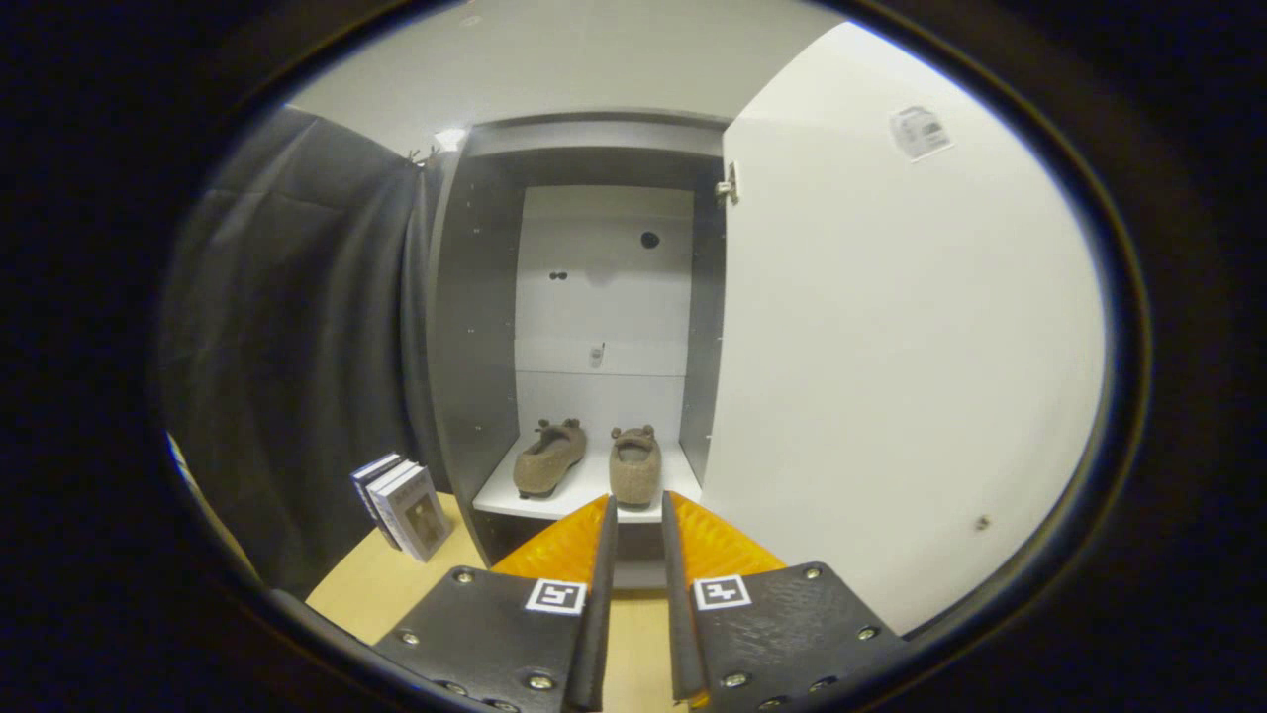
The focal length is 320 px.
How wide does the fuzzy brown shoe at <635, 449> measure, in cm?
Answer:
7.1cm
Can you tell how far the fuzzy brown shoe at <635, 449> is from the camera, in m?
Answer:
0.516m
